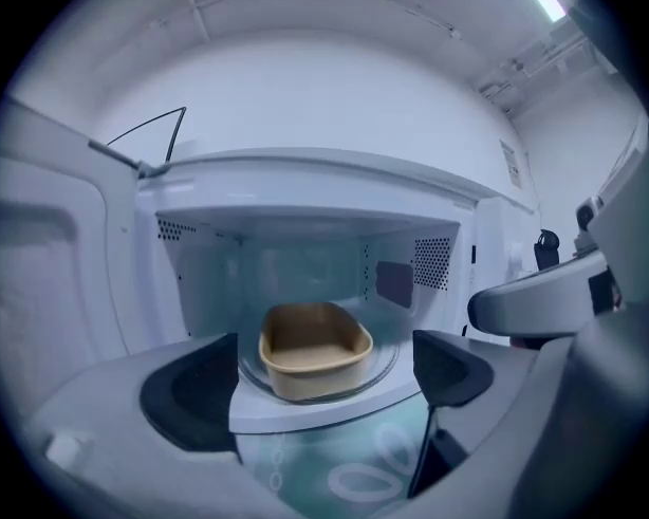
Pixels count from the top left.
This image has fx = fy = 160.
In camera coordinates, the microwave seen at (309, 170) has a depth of 11 cm.
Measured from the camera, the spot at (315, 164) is 11 cm away.
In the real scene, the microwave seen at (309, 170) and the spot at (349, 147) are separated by 89 cm, point to point.
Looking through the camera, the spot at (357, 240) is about 43 cm away.
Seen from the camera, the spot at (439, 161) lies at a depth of 86 cm.
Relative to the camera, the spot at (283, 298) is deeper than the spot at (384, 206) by 27 cm.
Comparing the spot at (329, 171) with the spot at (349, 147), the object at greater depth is the spot at (349, 147).
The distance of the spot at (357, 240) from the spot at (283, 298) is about 25 cm.
